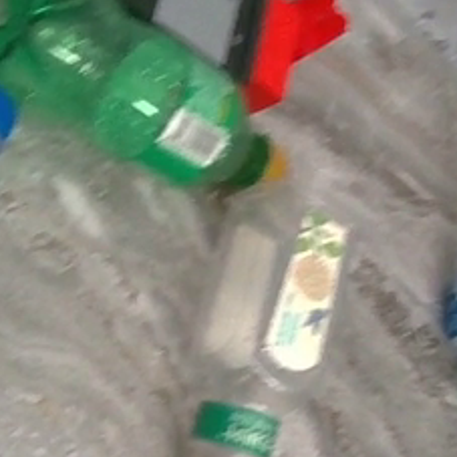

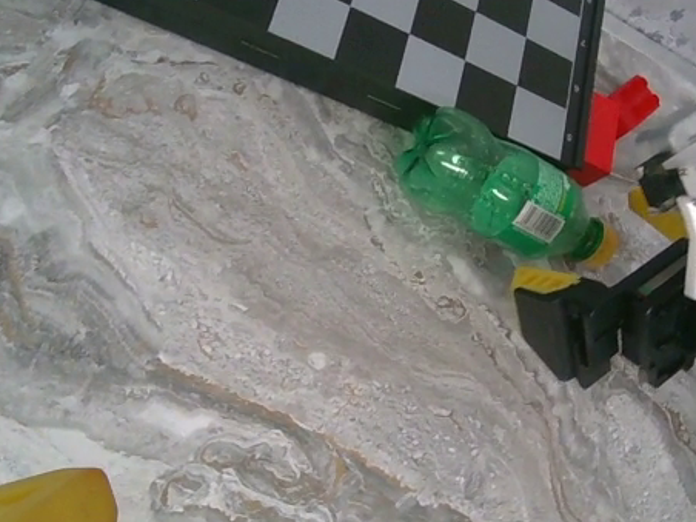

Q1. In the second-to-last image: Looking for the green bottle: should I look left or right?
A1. Left.

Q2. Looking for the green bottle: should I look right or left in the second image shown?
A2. Right.

